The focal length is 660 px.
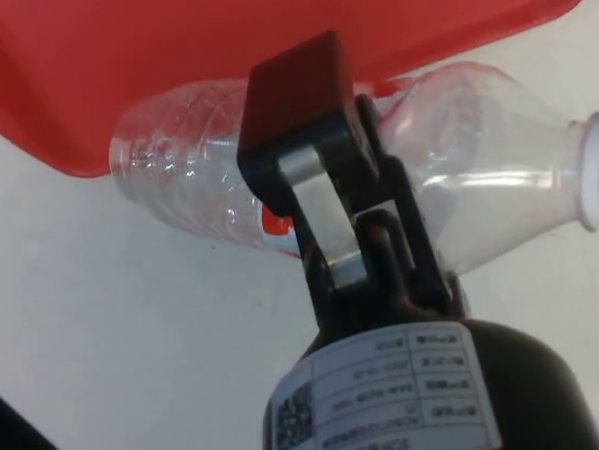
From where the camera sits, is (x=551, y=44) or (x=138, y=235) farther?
(x=138, y=235)

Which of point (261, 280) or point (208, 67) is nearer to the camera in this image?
point (208, 67)

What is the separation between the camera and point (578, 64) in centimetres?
40.8

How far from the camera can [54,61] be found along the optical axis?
411 mm

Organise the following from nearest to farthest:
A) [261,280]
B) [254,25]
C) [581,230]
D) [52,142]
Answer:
[254,25] < [52,142] < [581,230] < [261,280]

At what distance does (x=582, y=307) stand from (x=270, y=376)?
274mm

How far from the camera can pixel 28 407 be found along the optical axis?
25.42 inches

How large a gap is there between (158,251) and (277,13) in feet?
0.705

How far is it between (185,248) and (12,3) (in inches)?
8.21

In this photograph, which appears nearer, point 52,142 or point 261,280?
point 52,142

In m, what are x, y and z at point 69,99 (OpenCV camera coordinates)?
(-0.149, -0.081, 0.428)

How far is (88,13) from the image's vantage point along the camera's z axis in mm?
390

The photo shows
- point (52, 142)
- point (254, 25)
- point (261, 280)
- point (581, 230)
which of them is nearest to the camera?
point (254, 25)

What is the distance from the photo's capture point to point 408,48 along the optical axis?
398mm

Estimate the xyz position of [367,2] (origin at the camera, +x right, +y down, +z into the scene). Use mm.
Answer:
(39, -127, 382)

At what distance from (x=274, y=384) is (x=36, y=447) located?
32.8 centimetres

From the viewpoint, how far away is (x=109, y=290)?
0.542m

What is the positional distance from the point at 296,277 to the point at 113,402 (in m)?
0.247

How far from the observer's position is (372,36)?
1.297 ft

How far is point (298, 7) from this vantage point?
38.5 cm

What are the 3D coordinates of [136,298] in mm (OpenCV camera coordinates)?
(-136, 61, 547)

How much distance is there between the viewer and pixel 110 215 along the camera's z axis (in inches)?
19.38

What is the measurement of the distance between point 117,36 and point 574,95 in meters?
0.283
